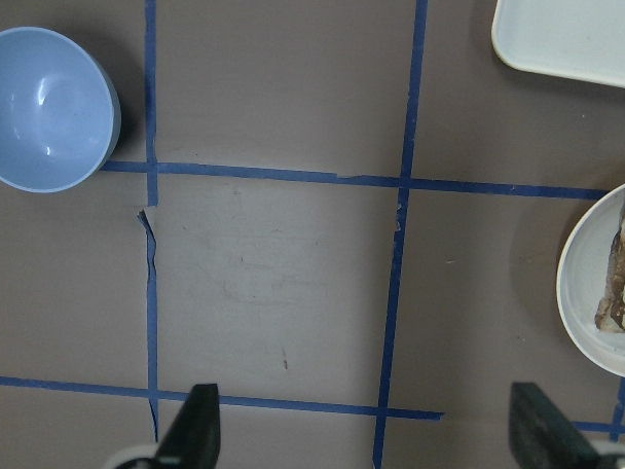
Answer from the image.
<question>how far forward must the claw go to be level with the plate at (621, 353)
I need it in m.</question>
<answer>0.296 m</answer>
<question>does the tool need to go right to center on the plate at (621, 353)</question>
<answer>yes</answer>
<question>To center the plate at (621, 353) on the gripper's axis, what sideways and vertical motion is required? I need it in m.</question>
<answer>right 0.280 m, then down 0.102 m</answer>
